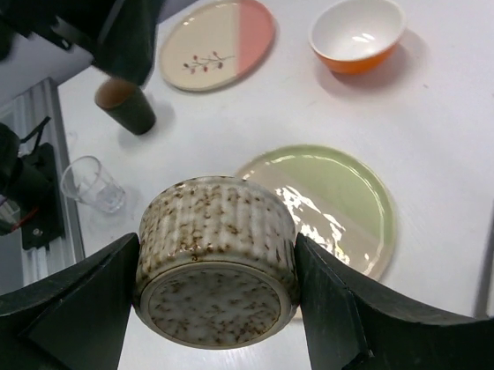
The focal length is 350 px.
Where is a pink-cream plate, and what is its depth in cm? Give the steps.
Location: (220, 42)
Edge pixels: (161, 70), (273, 18)
Span in pixels = sqrt((273 - 161)**2 + (70 - 18)**2) = 123 px
Physical span ~ 20.8 cm
Distance from the camera = focal length * physical span / span in pixels = 350 * 20.8 / 123 = 59.2 cm
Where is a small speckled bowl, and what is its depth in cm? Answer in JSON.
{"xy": [217, 284], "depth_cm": 12.0}
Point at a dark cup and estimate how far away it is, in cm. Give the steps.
Location: (119, 98)
Edge pixels: (103, 84), (153, 125)
Span in pixels = sqrt((153 - 103)**2 + (125 - 84)**2) = 65 px
Physical span ~ 9.3 cm
Distance from the camera = focal length * physical span / span in pixels = 350 * 9.3 / 65 = 50.1 cm
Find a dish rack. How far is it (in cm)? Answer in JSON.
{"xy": [490, 303], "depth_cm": 31.1}
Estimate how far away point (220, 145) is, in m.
0.497
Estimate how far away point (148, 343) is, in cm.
40.2
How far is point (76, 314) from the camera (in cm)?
8.6
